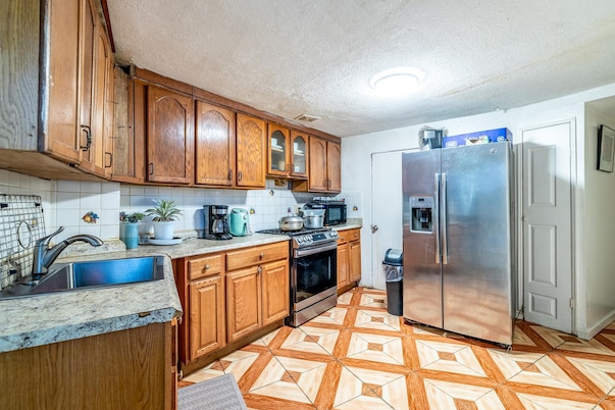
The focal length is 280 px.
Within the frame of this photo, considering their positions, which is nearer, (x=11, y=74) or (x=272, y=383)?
(x=11, y=74)

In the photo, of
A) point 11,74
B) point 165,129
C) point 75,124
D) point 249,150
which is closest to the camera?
point 11,74

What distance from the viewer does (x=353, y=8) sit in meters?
1.37

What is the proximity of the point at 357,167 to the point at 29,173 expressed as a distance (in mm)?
3290

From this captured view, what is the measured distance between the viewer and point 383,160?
369 cm

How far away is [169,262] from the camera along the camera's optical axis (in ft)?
5.30

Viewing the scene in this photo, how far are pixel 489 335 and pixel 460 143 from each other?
1634 mm

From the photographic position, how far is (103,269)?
1586 millimetres

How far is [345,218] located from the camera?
3.95 m

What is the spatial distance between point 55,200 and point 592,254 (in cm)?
417

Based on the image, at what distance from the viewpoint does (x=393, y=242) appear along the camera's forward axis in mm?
3613

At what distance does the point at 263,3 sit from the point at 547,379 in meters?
2.81

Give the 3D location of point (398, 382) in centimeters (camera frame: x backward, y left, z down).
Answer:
(-183, -59, 116)

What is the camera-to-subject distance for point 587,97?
92.9 inches

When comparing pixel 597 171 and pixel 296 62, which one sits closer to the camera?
pixel 296 62

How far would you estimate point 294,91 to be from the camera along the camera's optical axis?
2378 millimetres

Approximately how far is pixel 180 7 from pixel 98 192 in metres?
1.32

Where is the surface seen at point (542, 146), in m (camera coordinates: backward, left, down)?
(-2.57, -2.17, -0.54)

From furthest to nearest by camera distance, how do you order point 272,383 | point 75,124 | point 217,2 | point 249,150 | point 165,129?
point 249,150, point 165,129, point 272,383, point 217,2, point 75,124

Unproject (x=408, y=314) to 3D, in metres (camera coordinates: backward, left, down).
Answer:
(-2.69, -0.97, 1.05)

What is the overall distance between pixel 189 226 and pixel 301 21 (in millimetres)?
1966

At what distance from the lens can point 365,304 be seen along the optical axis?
323cm

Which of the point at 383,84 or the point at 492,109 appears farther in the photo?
the point at 492,109
